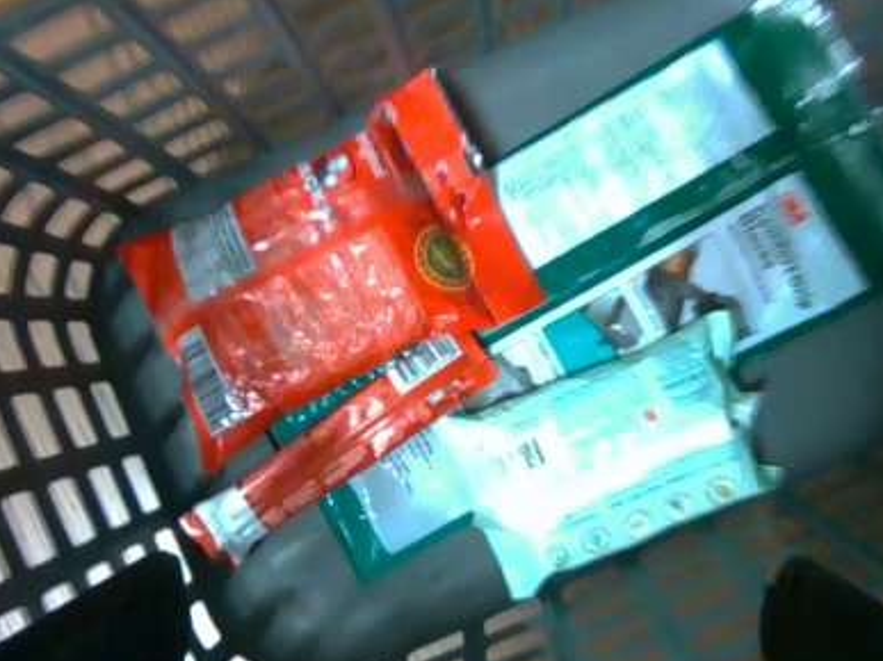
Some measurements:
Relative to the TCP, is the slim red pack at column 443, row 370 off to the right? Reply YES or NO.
NO.
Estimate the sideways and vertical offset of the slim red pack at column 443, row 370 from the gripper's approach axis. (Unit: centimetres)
It's 1.2 cm left and 8.5 cm down in the gripper's frame.
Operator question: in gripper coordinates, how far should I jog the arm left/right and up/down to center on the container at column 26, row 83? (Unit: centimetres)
To line the gripper up with the container at column 26, row 83 in its own frame, it should move 13.5 cm left and 4.2 cm up.
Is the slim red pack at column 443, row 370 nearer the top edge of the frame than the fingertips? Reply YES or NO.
YES.
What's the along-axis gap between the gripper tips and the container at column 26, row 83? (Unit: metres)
0.162 m from the fingertips.
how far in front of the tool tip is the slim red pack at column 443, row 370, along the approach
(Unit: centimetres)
Around 21.3 cm to go.
